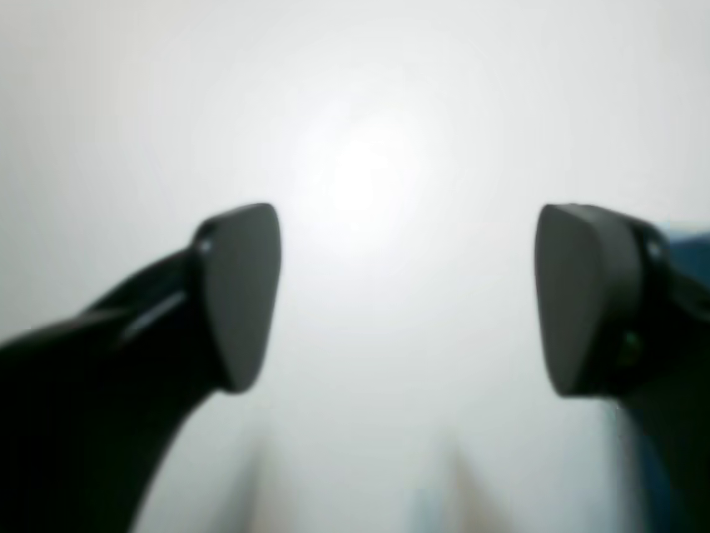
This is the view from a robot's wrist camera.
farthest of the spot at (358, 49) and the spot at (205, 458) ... The spot at (358, 49)
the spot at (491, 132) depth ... 8.9 inches
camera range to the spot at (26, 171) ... 9.1 inches
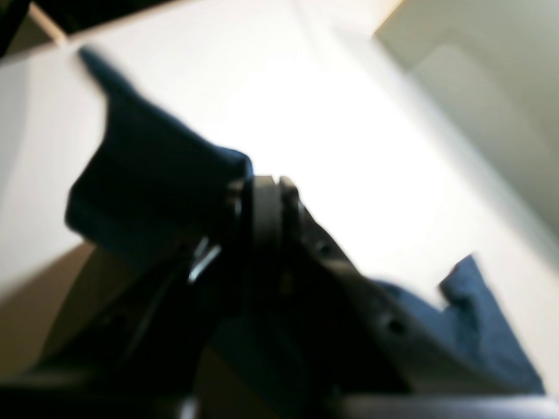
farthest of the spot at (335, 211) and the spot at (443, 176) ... The spot at (443, 176)
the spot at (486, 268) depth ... 20.1 inches
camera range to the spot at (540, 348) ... 19.4 inches
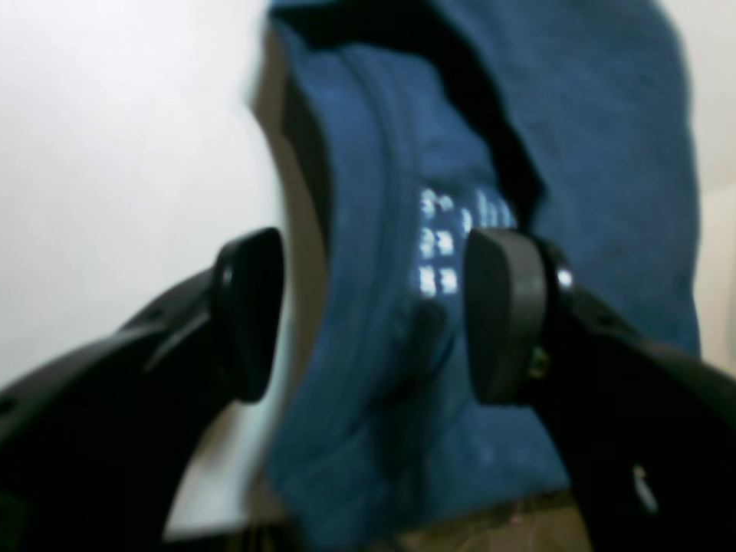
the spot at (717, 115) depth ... 15.7 inches
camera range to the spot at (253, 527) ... 5.5 inches
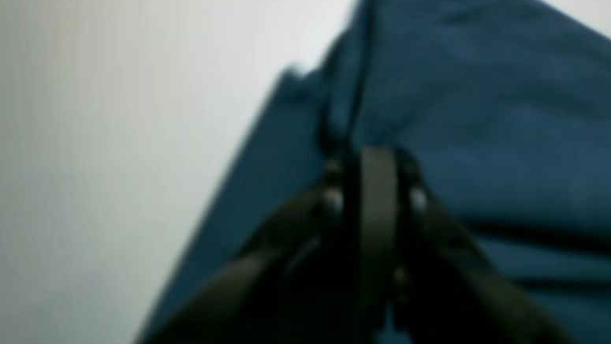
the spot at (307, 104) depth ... 5.6 inches
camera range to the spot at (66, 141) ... 5.6 inches
